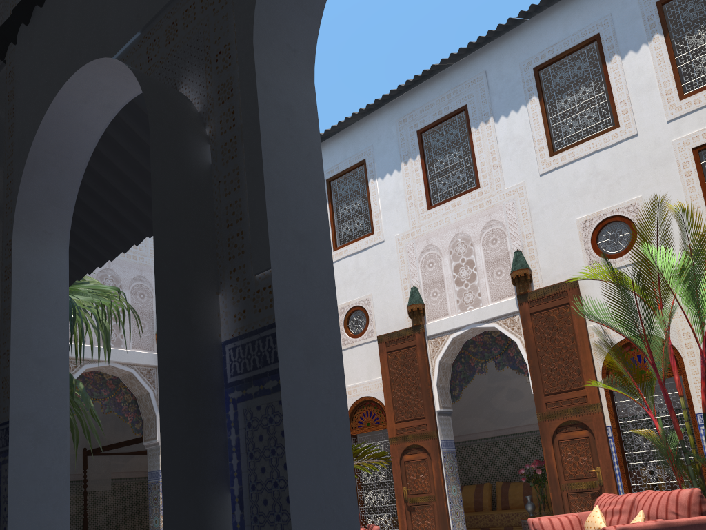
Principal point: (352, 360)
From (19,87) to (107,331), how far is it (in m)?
2.59

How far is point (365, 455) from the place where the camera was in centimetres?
581

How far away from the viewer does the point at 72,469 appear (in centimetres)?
830

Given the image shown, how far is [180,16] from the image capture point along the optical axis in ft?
4.74

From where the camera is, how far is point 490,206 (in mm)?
6089

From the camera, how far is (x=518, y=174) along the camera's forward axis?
19.5 ft

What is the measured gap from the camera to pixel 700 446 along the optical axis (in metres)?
4.70

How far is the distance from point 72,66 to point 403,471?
5161 mm

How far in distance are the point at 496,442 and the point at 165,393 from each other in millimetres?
7633

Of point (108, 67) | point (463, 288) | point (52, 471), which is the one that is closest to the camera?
point (108, 67)

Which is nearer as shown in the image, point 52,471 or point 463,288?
point 52,471

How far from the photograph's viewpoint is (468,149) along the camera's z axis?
828 centimetres

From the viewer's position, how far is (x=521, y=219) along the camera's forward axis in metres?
5.86

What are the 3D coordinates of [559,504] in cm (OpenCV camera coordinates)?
(181, 126, 529)

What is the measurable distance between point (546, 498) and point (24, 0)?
19.8 ft

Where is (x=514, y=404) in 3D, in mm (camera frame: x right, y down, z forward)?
(2187, 589, 8169)

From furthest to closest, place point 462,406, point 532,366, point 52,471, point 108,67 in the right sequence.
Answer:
point 462,406 > point 532,366 > point 52,471 > point 108,67

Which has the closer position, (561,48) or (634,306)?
(634,306)

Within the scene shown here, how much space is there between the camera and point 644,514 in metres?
3.63

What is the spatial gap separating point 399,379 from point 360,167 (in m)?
2.78

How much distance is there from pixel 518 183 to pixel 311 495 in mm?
5652

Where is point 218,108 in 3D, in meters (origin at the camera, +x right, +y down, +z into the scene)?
(-0.29, -0.54, 1.31)

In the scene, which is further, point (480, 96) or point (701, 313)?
point (480, 96)
